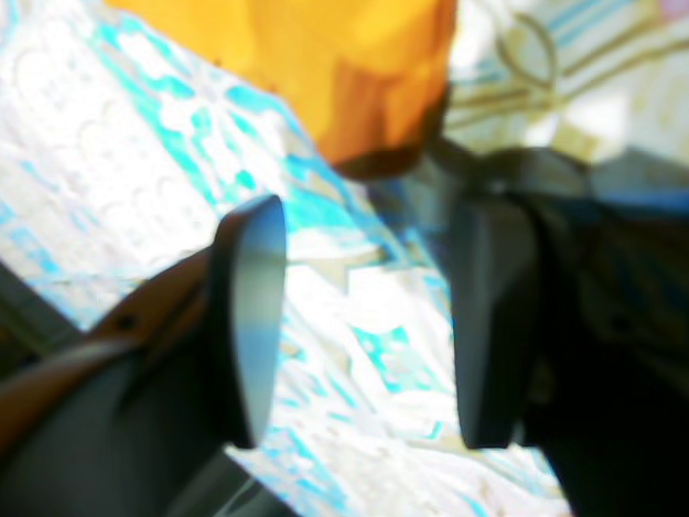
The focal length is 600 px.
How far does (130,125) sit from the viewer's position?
202 mm

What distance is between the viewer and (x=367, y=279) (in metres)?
0.161

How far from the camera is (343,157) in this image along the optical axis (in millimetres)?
132

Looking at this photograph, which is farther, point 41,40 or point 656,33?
point 41,40

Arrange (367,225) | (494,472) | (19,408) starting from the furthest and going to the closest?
(494,472) > (367,225) > (19,408)

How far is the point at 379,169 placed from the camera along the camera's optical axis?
0.416ft

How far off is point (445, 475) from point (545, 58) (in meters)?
0.167

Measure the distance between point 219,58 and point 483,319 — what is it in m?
0.088

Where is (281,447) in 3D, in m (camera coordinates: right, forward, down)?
(-0.036, 0.353, 0.111)

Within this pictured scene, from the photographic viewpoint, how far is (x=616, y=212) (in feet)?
0.301

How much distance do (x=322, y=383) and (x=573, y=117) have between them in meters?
0.171

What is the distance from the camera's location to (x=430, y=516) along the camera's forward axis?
0.258m

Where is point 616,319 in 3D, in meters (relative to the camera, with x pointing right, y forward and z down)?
(0.037, 0.077, 0.008)

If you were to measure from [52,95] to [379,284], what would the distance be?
0.499 feet

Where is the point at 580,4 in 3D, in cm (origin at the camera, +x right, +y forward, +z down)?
(3.1, 7.7, -3.3)

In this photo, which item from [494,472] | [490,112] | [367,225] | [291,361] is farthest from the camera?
[291,361]

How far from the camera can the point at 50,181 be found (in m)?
0.307

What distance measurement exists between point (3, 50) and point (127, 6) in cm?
11.3

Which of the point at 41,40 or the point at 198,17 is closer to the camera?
the point at 198,17

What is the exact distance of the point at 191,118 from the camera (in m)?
0.171

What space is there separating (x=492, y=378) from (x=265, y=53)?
0.081 m

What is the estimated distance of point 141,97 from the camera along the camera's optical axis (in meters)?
0.182
